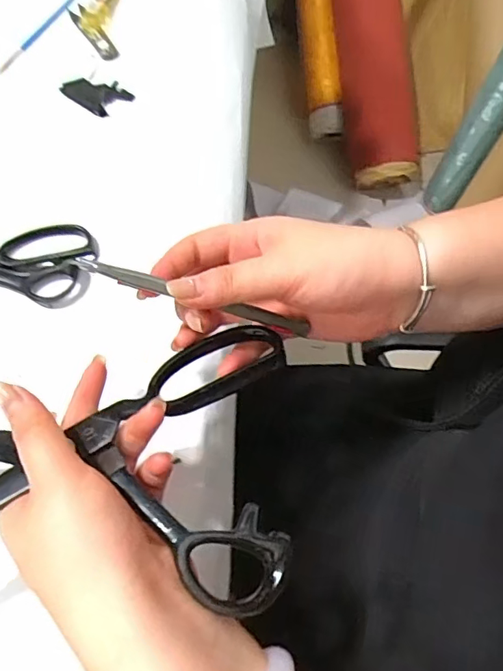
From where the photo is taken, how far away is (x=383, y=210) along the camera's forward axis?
4.319 feet

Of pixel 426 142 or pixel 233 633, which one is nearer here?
pixel 233 633

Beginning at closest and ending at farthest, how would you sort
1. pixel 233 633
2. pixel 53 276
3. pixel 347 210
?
pixel 233 633 < pixel 53 276 < pixel 347 210

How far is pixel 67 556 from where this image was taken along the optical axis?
0.217 meters

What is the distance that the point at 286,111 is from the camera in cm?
136.1

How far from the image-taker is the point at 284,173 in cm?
139.9

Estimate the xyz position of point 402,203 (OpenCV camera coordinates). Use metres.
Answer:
(0.388, -0.338, 1.330)

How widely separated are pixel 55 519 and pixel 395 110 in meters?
1.397

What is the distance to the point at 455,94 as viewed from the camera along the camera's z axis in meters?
1.379

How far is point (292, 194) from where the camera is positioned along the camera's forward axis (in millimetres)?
1318

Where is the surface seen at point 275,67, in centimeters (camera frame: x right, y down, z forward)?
(6.2, -67.9, 131.5)

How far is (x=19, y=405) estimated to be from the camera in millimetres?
256

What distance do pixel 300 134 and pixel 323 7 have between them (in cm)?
30.0

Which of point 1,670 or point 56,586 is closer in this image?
point 56,586

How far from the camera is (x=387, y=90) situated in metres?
1.314

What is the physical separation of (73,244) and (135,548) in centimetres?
26.9

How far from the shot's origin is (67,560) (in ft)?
0.712

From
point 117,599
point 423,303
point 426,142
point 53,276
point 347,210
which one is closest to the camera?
point 117,599

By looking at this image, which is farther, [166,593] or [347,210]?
[347,210]

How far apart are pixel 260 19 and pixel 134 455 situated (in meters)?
0.595

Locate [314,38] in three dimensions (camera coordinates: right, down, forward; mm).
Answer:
(161, -764, 1329)

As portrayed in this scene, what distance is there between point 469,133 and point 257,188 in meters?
0.500
